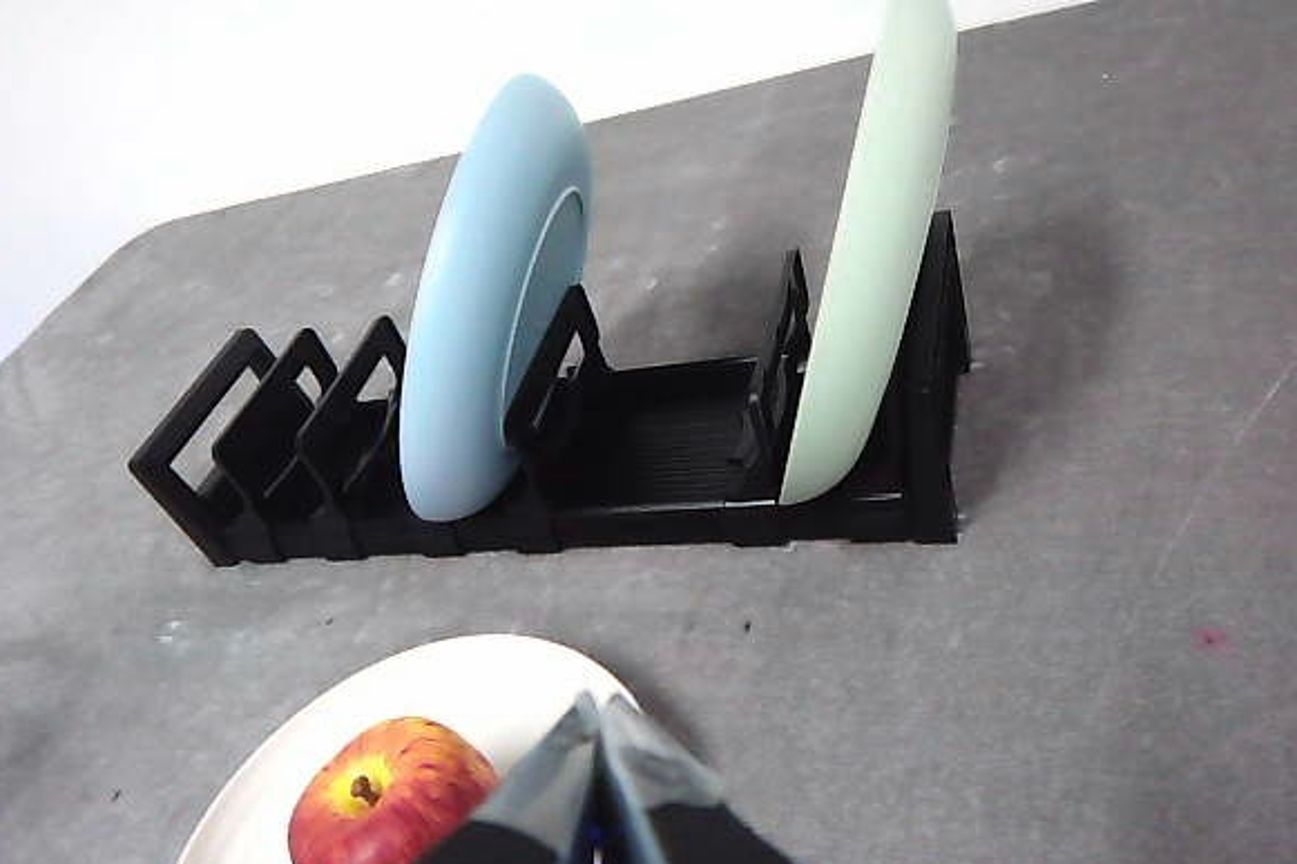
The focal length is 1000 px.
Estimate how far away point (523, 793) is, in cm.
10.1
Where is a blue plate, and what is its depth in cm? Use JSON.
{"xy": [505, 257], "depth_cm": 37.0}
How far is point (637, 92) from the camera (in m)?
0.810
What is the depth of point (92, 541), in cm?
63.5
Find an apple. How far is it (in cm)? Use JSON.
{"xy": [400, 786], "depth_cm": 31.8}
